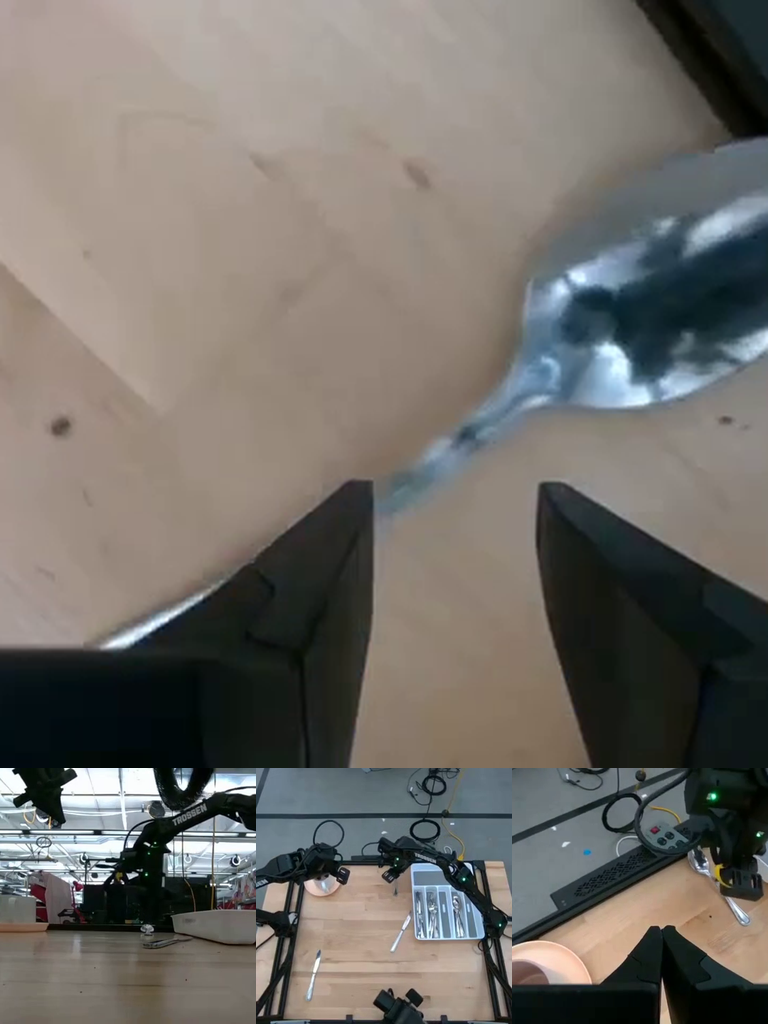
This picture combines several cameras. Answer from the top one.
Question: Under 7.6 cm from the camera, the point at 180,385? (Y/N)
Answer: N

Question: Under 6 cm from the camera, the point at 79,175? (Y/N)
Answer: N

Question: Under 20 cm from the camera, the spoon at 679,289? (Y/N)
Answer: Y

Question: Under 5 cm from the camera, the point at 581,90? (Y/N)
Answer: N

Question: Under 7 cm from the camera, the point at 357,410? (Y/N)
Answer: N

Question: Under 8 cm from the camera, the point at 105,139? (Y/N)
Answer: N

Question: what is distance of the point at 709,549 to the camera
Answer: ~12.9 cm

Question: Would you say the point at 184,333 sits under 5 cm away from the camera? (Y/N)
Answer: N

